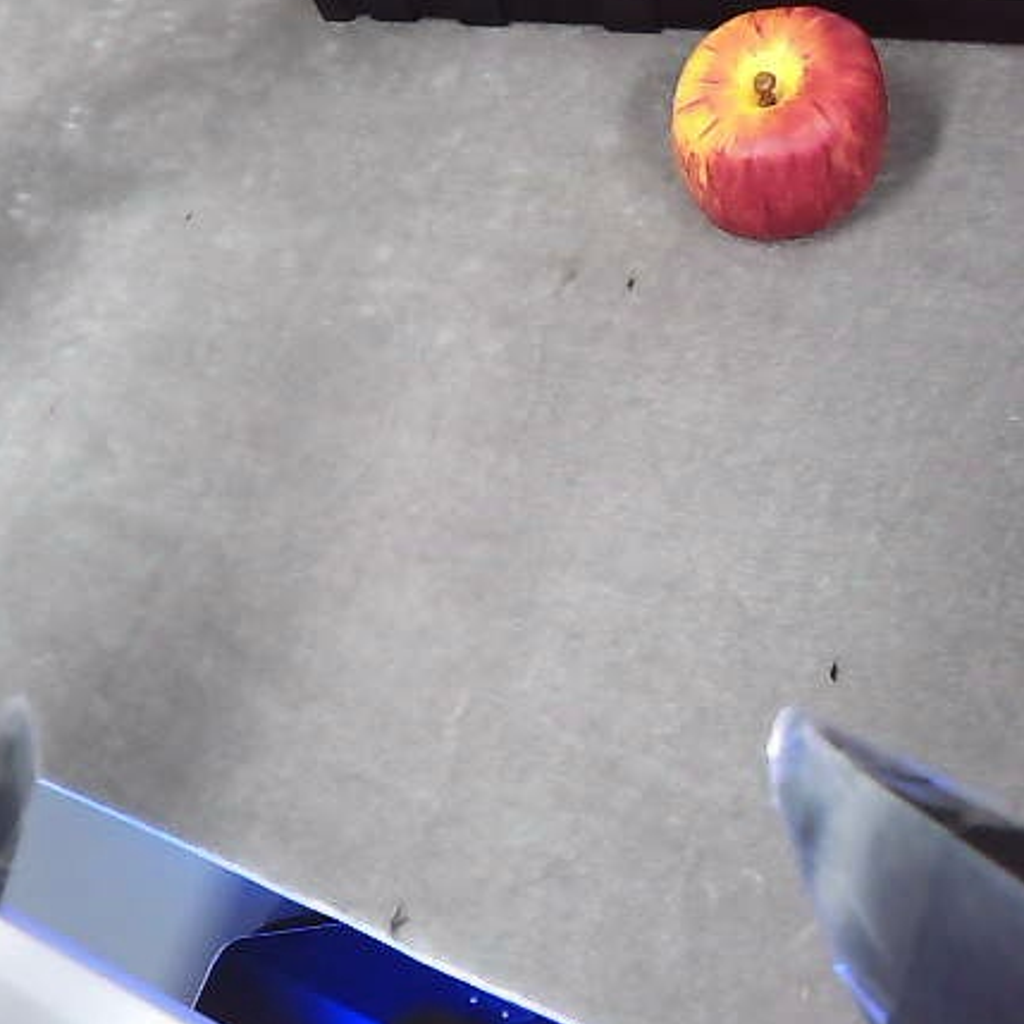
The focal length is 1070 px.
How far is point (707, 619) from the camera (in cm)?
35.8
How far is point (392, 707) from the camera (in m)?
0.39
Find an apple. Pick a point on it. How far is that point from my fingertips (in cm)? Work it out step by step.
Where the fingertips would meet: pixel (412, 738), depth ≈ 13.4 cm
Apple: pixel (779, 127), depth ≈ 34.5 cm
Ahead = object depth - fingertip depth = 34.5 - 13.4 = 21.1 cm
Right of the fingertips ≈ 11.7 cm
Down from the fingertips ≈ -15.5 cm
Total distance = √(ahead² + right² + down²) = √(21.1² + 11.7² + (-15.5)²) = 28.7 cm
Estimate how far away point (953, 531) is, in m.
0.34
